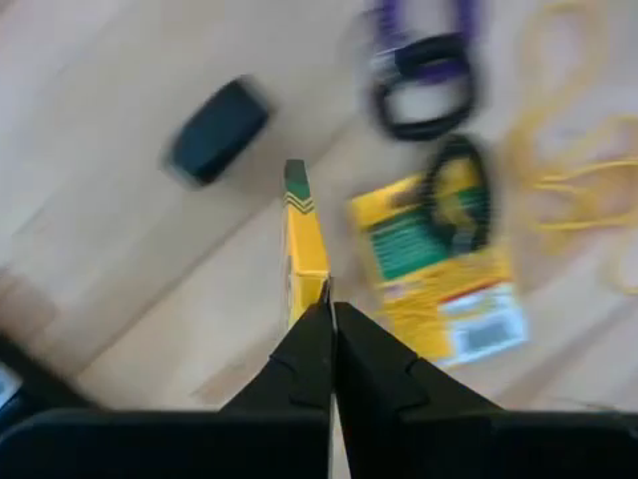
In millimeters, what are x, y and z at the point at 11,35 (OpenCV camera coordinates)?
(-138, -92, 184)

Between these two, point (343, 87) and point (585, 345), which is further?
point (585, 345)

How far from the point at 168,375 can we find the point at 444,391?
8.57 inches

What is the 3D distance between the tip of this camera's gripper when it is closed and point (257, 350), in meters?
0.15

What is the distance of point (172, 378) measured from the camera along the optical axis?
0.808 feet

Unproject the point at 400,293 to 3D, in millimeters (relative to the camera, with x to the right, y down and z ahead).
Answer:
(43, 29, 231)

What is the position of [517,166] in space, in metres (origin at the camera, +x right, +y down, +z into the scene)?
(0.101, -0.037, 0.227)

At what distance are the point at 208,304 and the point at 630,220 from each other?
235mm

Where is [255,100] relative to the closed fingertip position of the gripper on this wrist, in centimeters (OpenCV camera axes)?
(-3.1, -8.2, 8.0)

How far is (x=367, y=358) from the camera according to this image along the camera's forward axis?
0.248ft

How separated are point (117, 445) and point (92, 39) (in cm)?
20.6

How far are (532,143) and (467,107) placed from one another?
1.63 inches

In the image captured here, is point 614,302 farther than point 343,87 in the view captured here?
Yes

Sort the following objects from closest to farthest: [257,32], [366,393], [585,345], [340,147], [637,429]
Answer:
[637,429]
[366,393]
[257,32]
[340,147]
[585,345]

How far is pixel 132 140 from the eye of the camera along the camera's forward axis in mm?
203

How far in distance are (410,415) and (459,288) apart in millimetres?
187

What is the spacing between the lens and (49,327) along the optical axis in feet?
0.75

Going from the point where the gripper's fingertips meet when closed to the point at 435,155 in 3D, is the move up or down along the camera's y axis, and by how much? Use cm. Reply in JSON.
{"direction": "up", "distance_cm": 5.9}

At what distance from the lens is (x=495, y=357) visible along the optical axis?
263 mm

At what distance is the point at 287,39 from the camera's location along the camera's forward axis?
0.647 feet

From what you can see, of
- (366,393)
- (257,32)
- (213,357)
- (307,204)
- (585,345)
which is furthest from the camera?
(585,345)

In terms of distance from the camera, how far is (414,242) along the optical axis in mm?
221

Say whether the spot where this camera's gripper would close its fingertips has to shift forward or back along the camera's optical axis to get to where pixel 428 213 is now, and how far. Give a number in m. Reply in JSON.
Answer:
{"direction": "forward", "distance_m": 0.103}

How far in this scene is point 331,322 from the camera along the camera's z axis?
93 millimetres

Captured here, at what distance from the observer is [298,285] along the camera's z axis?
0.358ft

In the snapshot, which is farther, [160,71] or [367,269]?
[367,269]

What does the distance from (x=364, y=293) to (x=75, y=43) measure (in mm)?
186
